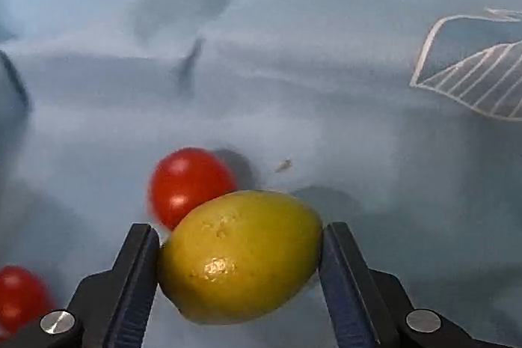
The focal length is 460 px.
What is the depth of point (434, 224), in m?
0.140
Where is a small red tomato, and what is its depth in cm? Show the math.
Position in the image: (191, 175)
Endpoints: (149, 205), (220, 160)
Apparent span = sqrt((220 - 149)^2 + (205 - 160)^2) = 84 px
True span: about 2.9 cm
Depth = focal length * true span / apparent span = 460 * 2.9 / 84 = 15.9 cm
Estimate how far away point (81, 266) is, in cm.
16.4
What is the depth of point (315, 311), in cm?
13.7
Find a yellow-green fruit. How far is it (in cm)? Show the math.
Position in the image: (241, 252)
Endpoints: (159, 257), (317, 257)
Apparent span = 317 - 159 = 158 px
True span: about 3.9 cm
Depth = focal length * true span / apparent span = 460 * 3.9 / 158 = 11.4 cm
